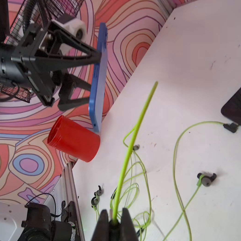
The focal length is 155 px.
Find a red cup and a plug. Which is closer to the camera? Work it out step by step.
Red cup: pixel (73, 142), depth ≈ 51.4 cm
Plug: pixel (230, 127), depth ≈ 25.1 cm
Comparison: 25.1 < 51.4
Answer: plug
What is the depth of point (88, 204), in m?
0.459
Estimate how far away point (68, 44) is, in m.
0.213
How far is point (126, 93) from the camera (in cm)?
57.7
